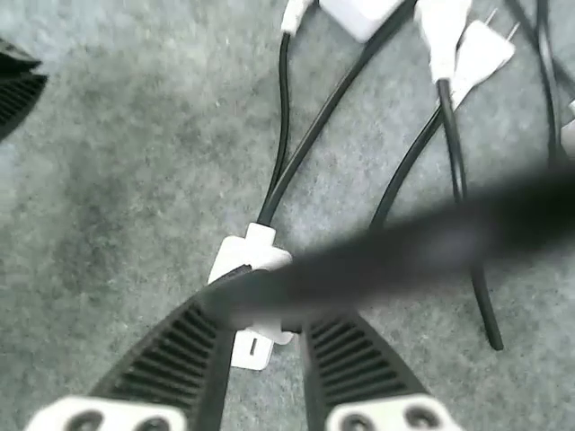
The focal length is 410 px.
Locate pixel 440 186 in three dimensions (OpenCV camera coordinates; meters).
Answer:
(0.075, -0.012, 0.195)

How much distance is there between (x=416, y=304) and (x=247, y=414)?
0.302 ft

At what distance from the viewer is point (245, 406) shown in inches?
7.30

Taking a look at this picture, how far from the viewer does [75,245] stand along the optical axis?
19.0 centimetres

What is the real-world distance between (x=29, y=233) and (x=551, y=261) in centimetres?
24.4

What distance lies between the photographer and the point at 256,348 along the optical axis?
17.7cm

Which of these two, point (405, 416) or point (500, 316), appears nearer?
point (405, 416)

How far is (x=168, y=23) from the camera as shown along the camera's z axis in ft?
0.651

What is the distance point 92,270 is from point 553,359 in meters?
0.218

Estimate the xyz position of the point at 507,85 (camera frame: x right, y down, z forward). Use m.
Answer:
(0.109, -0.061, 0.199)

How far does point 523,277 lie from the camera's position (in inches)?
7.57

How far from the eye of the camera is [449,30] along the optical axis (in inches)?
7.33

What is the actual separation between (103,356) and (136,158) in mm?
92

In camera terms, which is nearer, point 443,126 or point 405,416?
point 405,416

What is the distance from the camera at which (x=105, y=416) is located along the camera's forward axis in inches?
2.83

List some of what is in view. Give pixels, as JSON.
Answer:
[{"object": "white socket", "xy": [359, 12]}, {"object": "white plug", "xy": [253, 335]}, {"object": "blurred black cable", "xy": [431, 237]}]

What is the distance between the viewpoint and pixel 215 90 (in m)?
0.197
